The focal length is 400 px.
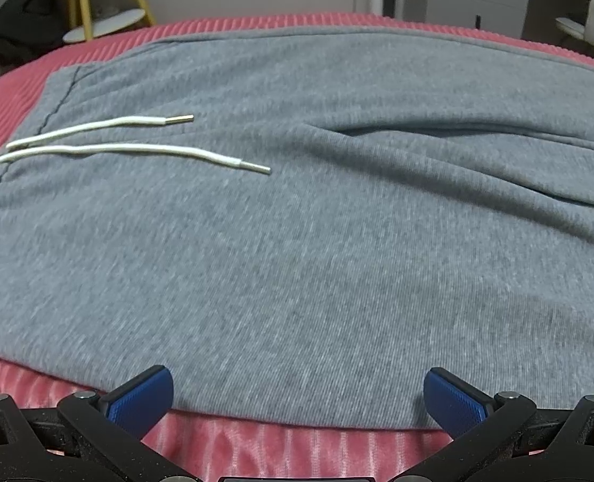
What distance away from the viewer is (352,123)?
1.051ft

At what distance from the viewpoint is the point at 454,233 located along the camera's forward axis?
9.96 inches

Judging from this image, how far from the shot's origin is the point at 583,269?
23.0 centimetres

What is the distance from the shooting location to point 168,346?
197 millimetres

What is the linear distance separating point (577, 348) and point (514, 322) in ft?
0.156

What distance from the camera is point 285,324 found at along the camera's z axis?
207 millimetres

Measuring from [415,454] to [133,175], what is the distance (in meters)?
0.268

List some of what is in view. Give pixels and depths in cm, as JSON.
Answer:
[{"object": "grey pants", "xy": [294, 242], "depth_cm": 24.0}]

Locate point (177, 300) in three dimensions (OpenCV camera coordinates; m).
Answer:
(-0.068, 0.033, 0.216)

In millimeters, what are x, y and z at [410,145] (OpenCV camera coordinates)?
(91, -79, 308)

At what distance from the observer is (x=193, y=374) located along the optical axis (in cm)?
18.7

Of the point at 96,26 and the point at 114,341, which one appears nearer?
the point at 114,341

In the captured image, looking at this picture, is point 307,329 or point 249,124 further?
point 249,124

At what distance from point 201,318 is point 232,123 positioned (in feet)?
0.631

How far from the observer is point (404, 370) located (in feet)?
0.621

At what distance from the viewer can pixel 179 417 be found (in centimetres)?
17.8

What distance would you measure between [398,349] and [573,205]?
208 mm

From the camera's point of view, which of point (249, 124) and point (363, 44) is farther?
point (363, 44)
